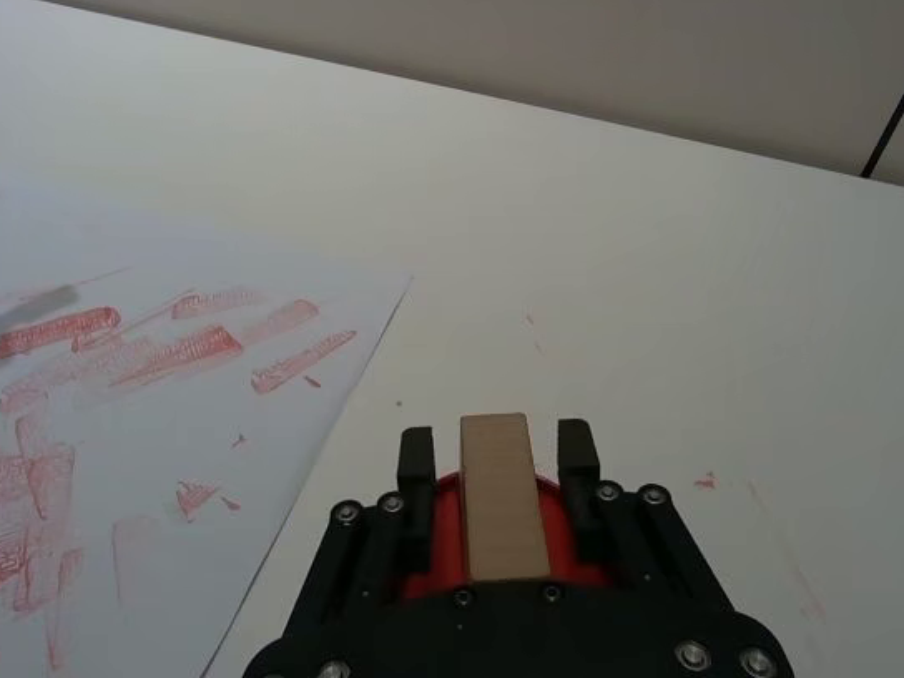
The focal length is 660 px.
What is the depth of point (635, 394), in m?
0.253
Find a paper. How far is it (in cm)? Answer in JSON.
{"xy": [117, 431], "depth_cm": 22.2}
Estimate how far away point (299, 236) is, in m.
0.294
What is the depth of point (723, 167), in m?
0.364
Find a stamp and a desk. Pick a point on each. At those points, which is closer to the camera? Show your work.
Stamp: pixel (501, 512), depth ≈ 14.2 cm
Desk: pixel (697, 298), depth ≈ 29.1 cm
Compare the depths: 14.2 < 29.1
Closer: stamp
